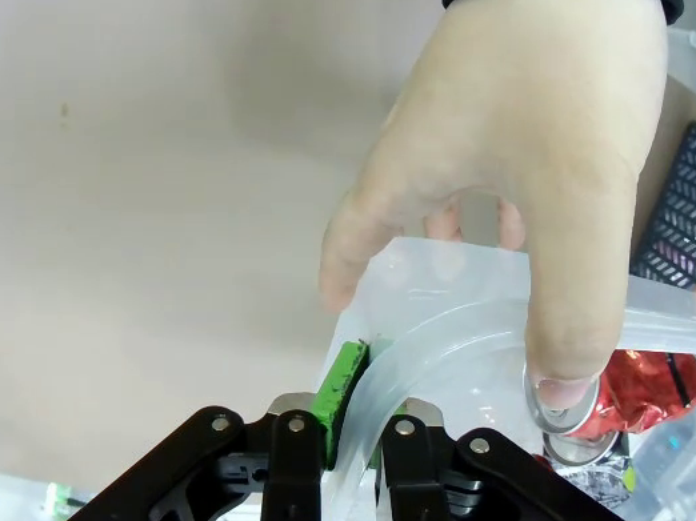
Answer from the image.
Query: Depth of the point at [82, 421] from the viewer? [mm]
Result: 418 millimeters.
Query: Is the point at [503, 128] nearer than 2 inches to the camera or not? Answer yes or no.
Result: No
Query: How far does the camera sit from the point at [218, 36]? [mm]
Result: Its depth is about 298 millimeters.
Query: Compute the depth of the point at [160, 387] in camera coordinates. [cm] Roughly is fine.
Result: 42 centimeters from the camera.
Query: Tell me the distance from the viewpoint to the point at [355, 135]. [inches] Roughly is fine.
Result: Somewhere near 14 inches.
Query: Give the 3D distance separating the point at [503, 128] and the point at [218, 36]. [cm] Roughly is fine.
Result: It comes to 25 centimeters.
